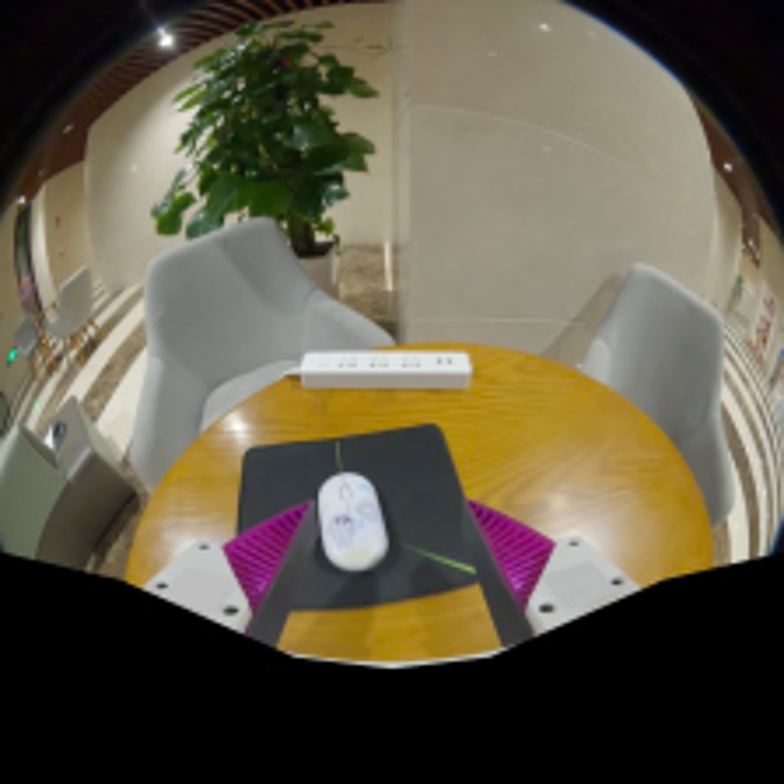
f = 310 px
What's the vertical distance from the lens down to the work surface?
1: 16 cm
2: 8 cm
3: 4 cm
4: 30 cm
4
